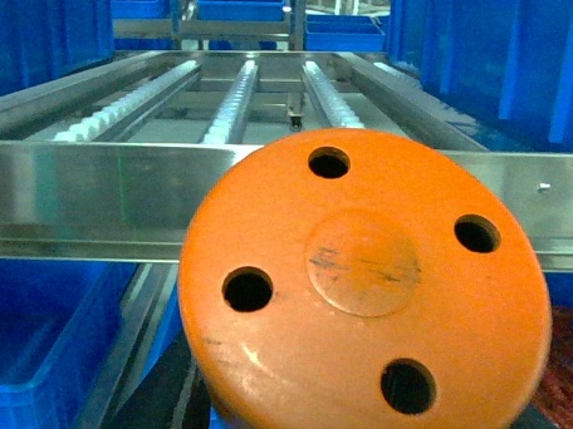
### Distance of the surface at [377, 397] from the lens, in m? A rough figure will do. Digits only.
0.06

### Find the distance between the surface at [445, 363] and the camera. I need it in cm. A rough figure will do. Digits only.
6

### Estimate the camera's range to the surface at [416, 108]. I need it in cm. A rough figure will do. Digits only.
58

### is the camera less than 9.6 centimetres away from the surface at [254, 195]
Yes

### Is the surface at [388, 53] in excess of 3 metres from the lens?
No

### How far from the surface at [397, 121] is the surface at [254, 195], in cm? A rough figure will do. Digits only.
63

